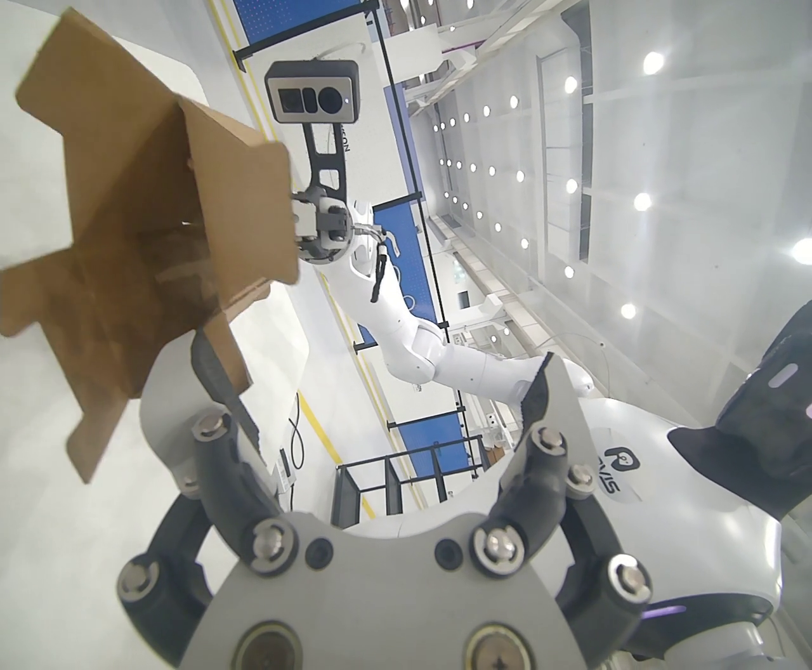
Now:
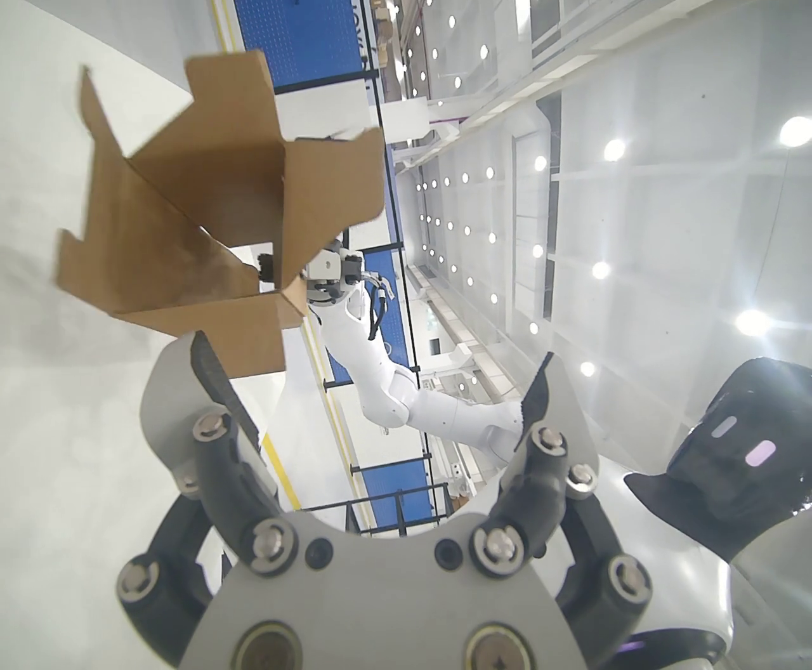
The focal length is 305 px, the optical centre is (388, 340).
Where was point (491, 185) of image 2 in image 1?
[516, 116]
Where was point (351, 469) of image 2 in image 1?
[388, 425]
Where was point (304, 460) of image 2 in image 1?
[342, 420]
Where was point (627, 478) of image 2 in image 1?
[670, 434]
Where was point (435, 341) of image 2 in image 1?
[464, 294]
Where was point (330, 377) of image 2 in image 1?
[359, 339]
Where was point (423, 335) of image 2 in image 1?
[450, 289]
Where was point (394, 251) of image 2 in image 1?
[413, 203]
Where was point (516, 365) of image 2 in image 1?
[550, 313]
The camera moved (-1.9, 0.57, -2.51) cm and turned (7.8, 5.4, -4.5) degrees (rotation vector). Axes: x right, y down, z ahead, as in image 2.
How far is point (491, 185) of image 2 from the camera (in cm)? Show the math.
In image 1: (516, 116)
Lens distortion: too large to triangulate
Depth ≈ 599.8 cm
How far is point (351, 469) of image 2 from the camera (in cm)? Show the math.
In image 1: (388, 425)
Lens distortion: small
Without the rotation = (388, 425) rotated by (-7.8, -5.4, 4.5) degrees = (350, 471)
Disparity in y = 471 - 469 = 2 px, too small to triangulate
Depth ≈ 386.0 cm
